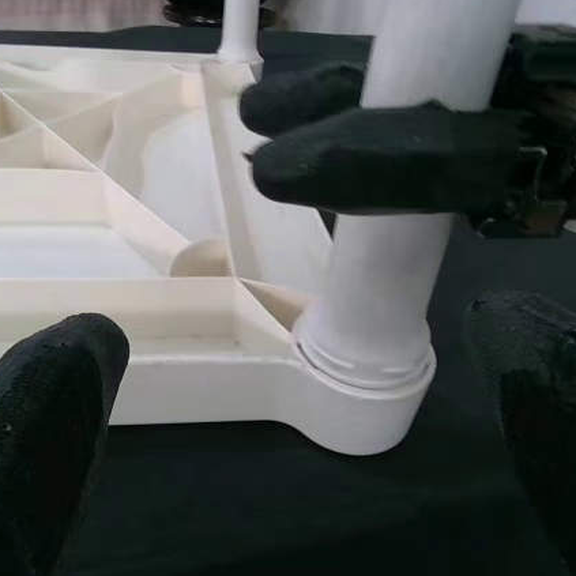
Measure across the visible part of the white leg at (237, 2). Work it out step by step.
Physical size ≈ 3.7 cm
Opposite edges: (225, 2), (259, 3)
Size in the image = √((259 − 225)² + (3 − 2)²) = 34 px
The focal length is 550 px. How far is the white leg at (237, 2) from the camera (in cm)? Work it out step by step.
Distance = focal length × physical size / size in the image = 550 × 3.7 / 34 = 59.9 cm
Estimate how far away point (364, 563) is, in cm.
17.1
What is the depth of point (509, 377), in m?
0.085
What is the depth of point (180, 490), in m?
0.182
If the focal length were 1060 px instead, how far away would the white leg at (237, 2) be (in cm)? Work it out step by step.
Distance = focal length × physical size / size in the image = 1060 × 3.7 / 34 = 115.4 cm
